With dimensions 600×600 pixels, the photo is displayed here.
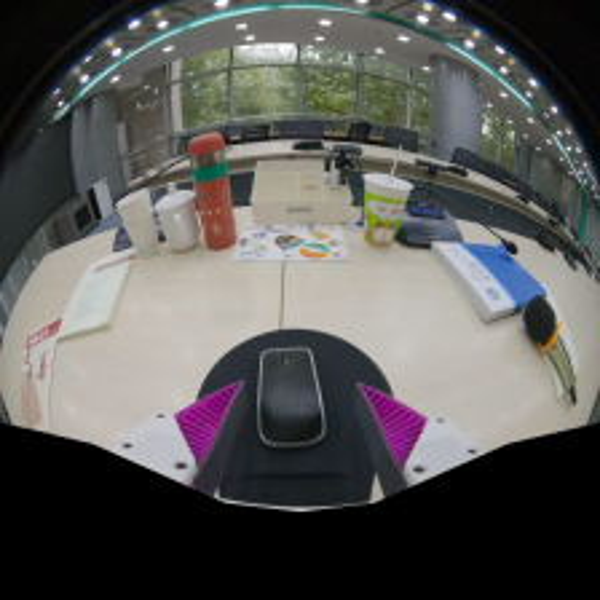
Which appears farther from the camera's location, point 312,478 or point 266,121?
point 266,121

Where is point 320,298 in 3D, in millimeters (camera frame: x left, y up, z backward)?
(-28, 1, -338)

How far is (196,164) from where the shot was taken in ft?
1.04

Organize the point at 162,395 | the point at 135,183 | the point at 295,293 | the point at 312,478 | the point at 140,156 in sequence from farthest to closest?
the point at 140,156 → the point at 135,183 → the point at 295,293 → the point at 162,395 → the point at 312,478

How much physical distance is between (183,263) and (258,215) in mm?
194

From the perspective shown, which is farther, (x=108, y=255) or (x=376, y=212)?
(x=108, y=255)

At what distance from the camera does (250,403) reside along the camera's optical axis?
0.730 feet

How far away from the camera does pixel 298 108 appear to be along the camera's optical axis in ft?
11.60

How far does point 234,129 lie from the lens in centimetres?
304.5

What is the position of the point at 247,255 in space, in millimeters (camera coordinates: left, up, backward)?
(96, 80, -417)

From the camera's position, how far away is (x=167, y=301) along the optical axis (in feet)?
1.09

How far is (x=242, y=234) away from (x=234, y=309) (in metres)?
0.22

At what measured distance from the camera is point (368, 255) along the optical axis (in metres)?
0.42

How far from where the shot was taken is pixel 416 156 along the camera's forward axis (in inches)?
61.30

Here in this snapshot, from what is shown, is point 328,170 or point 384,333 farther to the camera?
point 328,170

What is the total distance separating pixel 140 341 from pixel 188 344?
8.4 cm

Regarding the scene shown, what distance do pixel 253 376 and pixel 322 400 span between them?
80 mm

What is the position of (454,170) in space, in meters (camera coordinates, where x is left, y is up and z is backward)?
(-1.169, 0.984, -1.278)

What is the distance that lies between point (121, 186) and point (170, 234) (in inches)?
201.44

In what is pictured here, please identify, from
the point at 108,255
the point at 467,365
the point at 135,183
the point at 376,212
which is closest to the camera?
the point at 467,365

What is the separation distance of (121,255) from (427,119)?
589.0cm

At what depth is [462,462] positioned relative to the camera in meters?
0.06

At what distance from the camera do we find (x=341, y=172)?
47.5 centimetres
